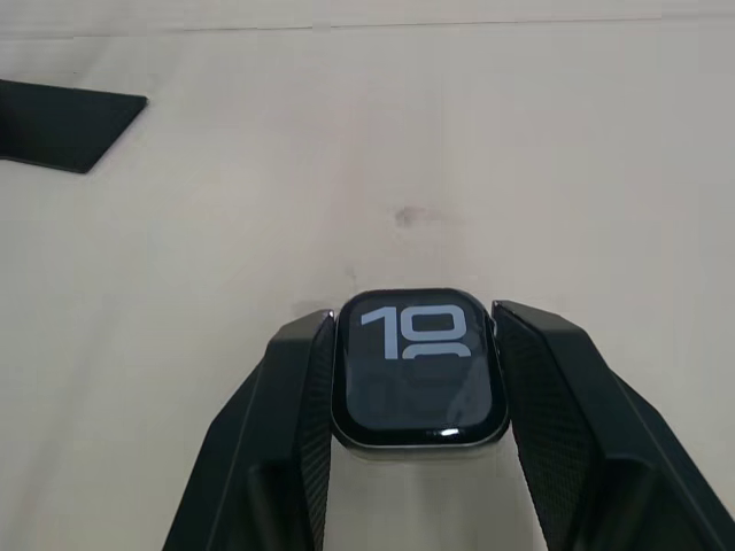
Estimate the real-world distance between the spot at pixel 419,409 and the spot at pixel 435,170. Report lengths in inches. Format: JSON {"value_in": 4.5}
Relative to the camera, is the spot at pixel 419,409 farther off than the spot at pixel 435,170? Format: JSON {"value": false}
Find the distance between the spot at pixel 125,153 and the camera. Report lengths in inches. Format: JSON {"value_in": 8.0}
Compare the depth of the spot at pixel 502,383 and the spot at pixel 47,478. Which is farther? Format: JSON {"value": "spot at pixel 47,478"}
